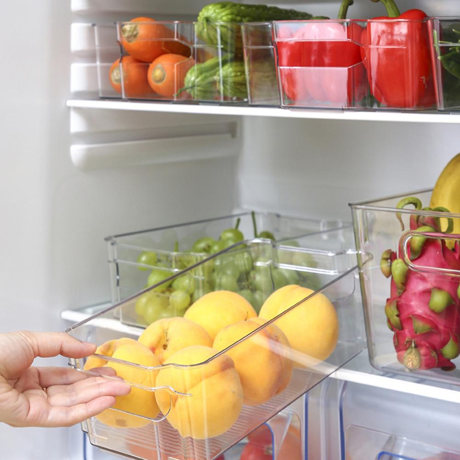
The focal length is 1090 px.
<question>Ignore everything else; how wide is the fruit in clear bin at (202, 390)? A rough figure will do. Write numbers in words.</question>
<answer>seventy-three millimetres</answer>
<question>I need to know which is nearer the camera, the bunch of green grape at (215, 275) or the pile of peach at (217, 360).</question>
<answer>the pile of peach</answer>
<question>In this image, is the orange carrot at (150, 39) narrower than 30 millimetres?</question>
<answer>nope</answer>
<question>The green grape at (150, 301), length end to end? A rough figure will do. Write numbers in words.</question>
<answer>thirty-three millimetres</answer>
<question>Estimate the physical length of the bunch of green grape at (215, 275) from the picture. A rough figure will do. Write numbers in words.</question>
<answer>one hundred seventy-one millimetres</answer>
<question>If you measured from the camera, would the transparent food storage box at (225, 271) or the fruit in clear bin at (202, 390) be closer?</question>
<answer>the fruit in clear bin</answer>
